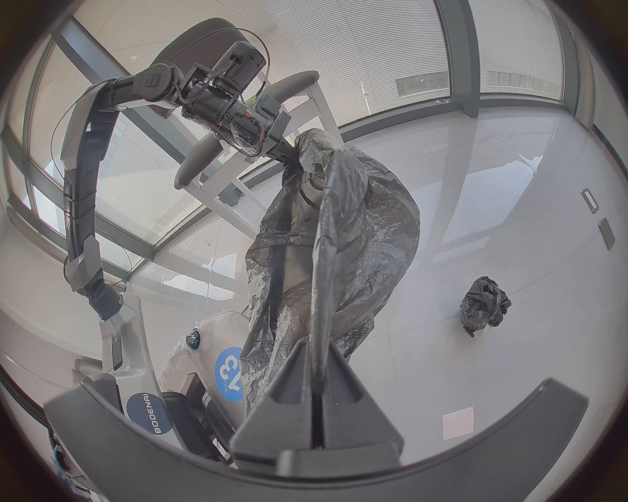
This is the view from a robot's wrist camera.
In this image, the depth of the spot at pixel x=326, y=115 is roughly 32 cm.
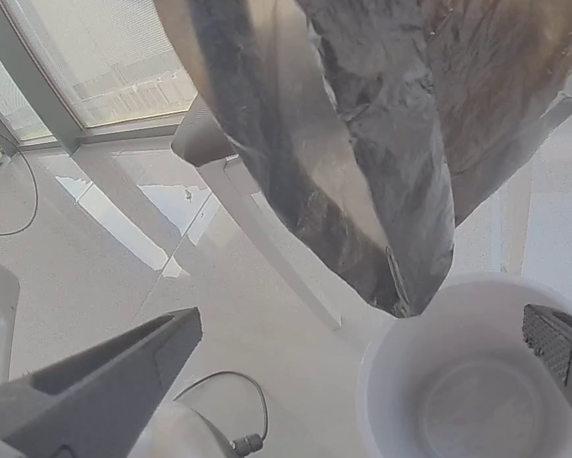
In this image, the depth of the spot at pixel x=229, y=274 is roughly 80 cm.
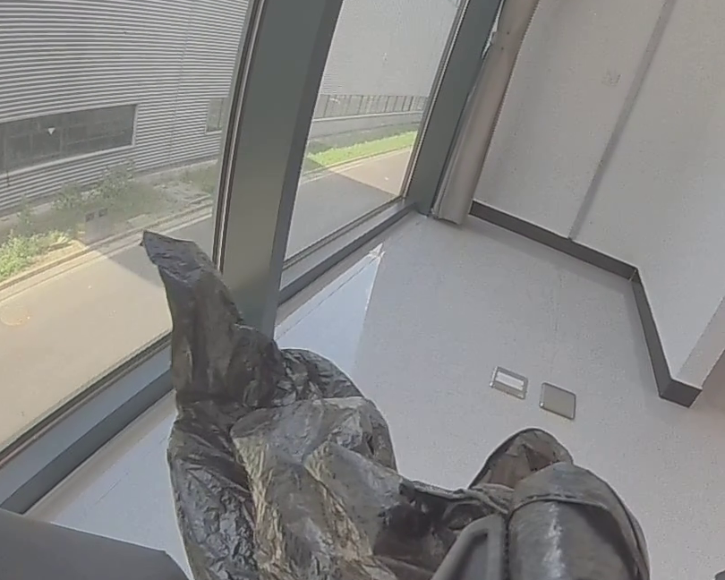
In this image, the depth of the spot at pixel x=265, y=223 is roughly 112 cm.
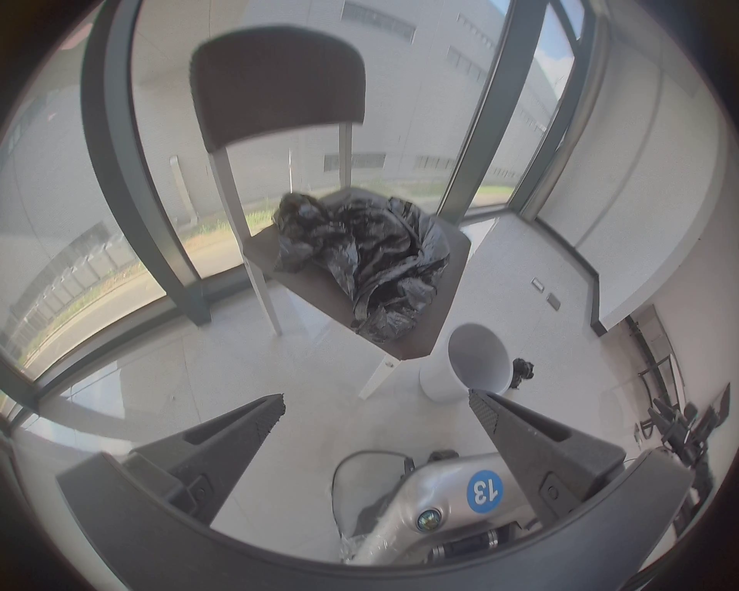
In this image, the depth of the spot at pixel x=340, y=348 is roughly 68 cm.
